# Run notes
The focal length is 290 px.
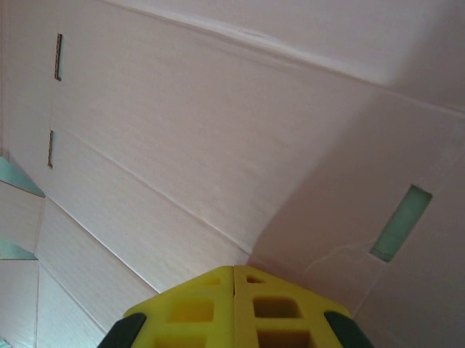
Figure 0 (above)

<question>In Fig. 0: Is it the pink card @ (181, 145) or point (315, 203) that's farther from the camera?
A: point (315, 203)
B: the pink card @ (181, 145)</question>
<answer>B</answer>
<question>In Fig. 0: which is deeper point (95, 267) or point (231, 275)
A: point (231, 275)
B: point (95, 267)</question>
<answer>B</answer>
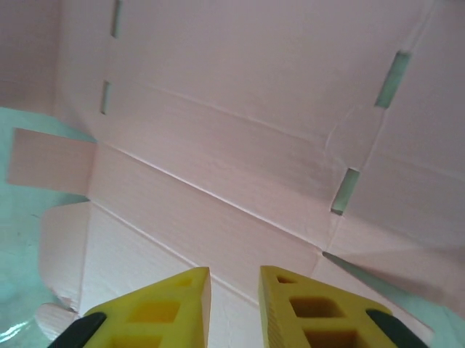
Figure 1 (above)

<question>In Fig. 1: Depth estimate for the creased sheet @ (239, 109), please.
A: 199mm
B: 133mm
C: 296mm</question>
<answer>B</answer>
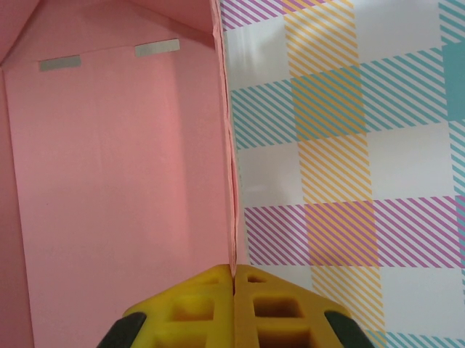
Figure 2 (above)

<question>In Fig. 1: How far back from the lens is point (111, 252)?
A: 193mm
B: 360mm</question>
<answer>A</answer>
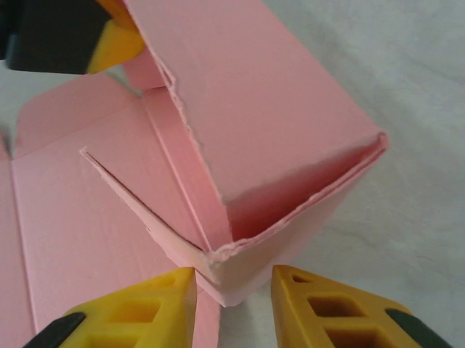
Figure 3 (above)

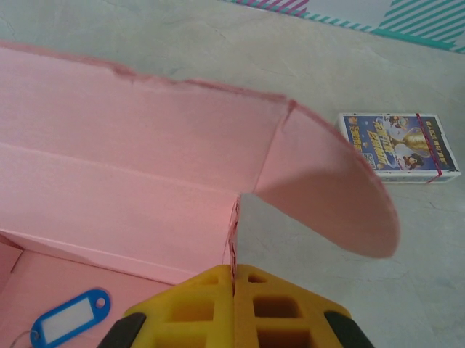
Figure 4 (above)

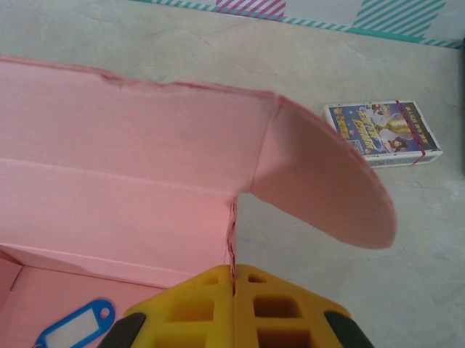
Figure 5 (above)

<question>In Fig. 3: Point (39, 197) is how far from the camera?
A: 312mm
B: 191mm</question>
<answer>B</answer>
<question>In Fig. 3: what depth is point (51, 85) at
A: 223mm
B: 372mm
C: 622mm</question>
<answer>A</answer>
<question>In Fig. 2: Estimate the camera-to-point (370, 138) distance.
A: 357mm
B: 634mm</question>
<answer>A</answer>
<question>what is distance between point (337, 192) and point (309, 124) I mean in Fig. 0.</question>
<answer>20mm</answer>
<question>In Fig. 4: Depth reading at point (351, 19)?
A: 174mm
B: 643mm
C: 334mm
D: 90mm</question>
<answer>C</answer>
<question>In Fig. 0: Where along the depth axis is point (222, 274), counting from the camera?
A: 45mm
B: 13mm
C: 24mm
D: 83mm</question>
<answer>D</answer>
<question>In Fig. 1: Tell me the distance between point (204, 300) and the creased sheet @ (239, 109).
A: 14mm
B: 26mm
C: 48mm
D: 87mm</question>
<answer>D</answer>
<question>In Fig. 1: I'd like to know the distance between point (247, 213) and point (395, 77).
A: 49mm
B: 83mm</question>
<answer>B</answer>
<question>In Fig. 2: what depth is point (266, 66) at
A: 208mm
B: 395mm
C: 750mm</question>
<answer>B</answer>
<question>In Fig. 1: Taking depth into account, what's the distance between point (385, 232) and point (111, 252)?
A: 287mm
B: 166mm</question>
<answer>B</answer>
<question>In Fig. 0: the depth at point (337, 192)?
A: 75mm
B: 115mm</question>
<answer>A</answer>
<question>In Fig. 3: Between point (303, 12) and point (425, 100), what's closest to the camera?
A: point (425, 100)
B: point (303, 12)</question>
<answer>A</answer>
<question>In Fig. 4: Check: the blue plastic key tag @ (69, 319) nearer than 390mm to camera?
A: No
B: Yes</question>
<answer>B</answer>
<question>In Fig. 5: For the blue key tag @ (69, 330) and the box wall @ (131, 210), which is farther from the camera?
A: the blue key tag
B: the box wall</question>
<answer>A</answer>
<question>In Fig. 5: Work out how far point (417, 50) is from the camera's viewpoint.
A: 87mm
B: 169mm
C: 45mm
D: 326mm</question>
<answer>D</answer>
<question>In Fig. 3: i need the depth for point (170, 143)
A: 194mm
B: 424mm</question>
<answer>A</answer>
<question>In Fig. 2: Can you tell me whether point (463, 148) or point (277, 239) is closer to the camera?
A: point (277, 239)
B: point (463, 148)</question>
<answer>B</answer>
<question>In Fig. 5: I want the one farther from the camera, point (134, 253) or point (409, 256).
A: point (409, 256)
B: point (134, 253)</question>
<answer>A</answer>
